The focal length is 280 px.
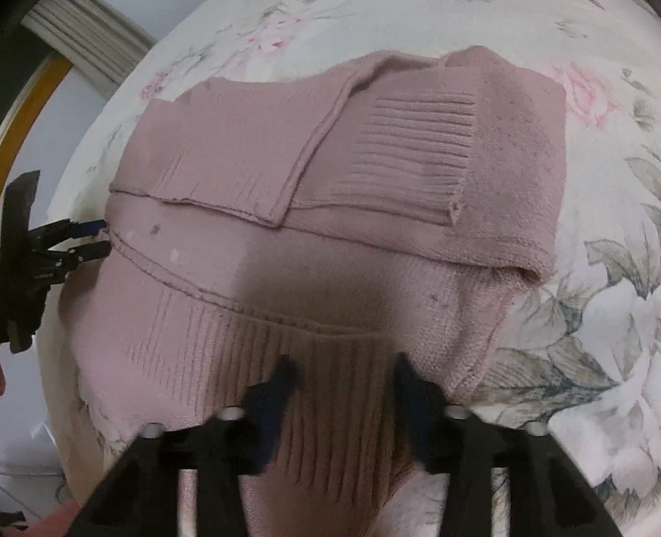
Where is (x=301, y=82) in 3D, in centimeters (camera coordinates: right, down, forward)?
(-2.9, -17.7, 22.1)

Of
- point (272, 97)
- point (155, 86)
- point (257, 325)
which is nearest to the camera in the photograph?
point (257, 325)

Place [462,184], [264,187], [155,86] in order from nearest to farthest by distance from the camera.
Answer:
[462,184] → [264,187] → [155,86]

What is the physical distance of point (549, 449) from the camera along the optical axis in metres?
0.045

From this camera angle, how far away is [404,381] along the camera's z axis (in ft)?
0.318

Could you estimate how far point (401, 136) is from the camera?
6.16 inches

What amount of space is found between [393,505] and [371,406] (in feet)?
0.172

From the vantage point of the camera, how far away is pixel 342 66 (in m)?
0.201

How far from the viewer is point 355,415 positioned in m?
0.113

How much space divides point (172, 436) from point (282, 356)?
72mm

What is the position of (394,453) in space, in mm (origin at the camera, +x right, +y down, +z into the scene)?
(28, 80, 100)

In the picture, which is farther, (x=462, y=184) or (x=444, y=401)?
(x=462, y=184)

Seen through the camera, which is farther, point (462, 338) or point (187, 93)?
point (187, 93)

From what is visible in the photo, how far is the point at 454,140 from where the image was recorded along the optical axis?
0.140 m

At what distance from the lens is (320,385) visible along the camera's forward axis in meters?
0.126

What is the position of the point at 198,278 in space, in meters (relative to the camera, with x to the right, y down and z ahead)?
(-0.096, 0.006, 0.187)

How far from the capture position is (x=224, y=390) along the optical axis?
0.148m

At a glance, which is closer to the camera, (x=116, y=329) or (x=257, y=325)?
(x=257, y=325)

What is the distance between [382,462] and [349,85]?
0.252 meters

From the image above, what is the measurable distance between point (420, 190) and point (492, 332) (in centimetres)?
8.1

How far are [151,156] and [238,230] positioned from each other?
9.00 inches

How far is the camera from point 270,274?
162mm

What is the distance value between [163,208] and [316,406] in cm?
23.5
